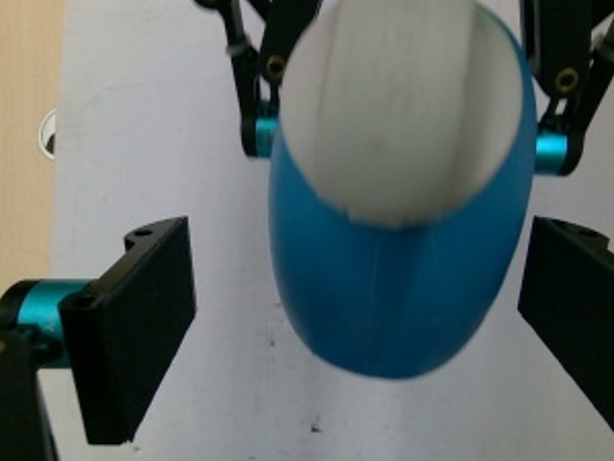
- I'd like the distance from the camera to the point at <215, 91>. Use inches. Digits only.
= 15.5
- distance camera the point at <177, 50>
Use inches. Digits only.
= 16.0
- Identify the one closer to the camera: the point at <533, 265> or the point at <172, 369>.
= point at <533, 265>
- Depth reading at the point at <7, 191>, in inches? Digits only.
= 17.4
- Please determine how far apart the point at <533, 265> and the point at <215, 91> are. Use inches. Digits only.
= 13.5
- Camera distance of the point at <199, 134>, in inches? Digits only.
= 15.5
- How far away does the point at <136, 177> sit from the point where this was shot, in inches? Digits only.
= 15.7
